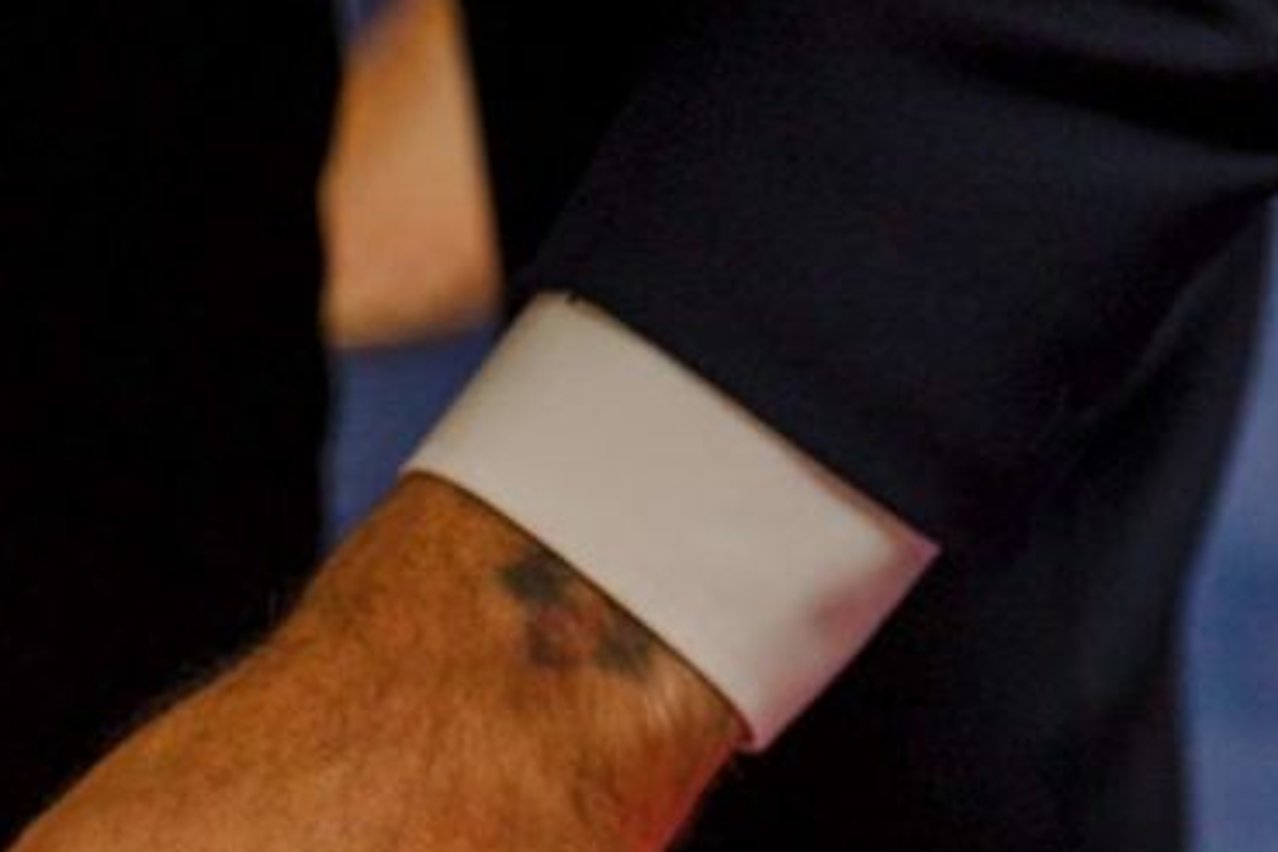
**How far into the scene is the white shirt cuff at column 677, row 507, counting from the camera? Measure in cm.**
Looks like 92.2 cm.

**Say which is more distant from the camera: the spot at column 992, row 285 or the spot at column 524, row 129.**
The spot at column 524, row 129 sits farther back.

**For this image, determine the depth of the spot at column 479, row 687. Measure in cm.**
About 91.4 cm.

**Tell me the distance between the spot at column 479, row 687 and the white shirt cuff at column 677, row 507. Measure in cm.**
Somewhere around 4.4 cm.

